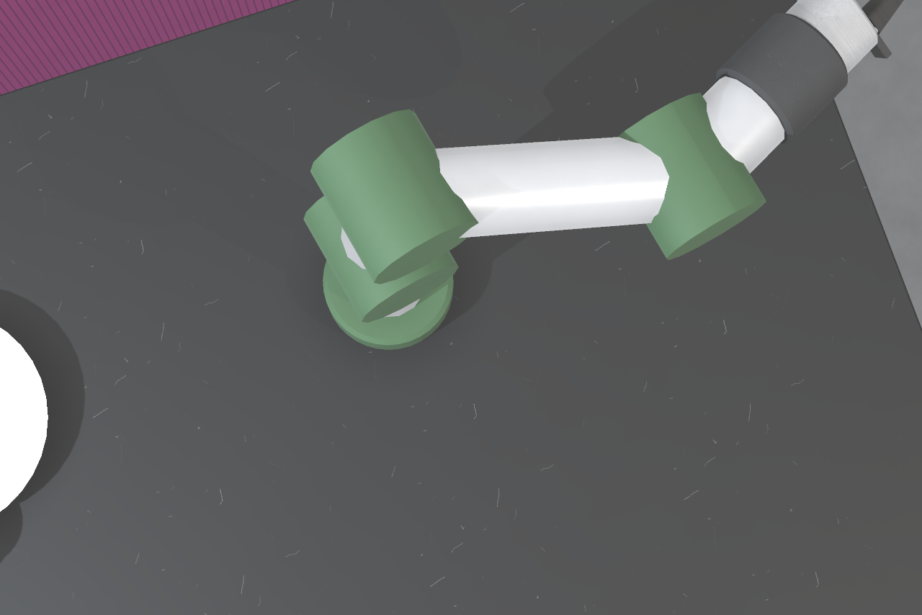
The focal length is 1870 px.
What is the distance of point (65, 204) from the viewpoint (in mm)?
1572

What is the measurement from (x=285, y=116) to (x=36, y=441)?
1.117 feet

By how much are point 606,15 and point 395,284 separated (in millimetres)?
395

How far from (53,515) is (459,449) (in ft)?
1.101

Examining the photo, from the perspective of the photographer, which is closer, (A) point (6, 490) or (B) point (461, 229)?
(B) point (461, 229)

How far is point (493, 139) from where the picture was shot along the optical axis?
1583 mm

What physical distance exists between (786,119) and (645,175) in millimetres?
111

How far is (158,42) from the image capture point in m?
2.224

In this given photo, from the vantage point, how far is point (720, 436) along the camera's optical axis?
60.74 inches

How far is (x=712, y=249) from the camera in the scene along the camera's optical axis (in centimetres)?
156.8

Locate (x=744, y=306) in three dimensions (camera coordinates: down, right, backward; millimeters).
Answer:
(-1, 236, -1560)

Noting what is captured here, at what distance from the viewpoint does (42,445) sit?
1504mm

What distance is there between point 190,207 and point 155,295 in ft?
0.263

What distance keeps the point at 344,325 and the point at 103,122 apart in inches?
10.85

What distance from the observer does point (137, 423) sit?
1.542 metres

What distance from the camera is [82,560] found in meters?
1.524

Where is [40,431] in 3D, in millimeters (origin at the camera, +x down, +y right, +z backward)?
(100, -339, -1510)

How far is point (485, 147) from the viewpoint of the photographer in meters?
1.267

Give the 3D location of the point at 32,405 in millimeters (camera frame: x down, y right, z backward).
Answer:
(80, -348, -1523)

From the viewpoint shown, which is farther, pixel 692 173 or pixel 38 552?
pixel 38 552

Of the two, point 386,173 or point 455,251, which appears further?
point 455,251
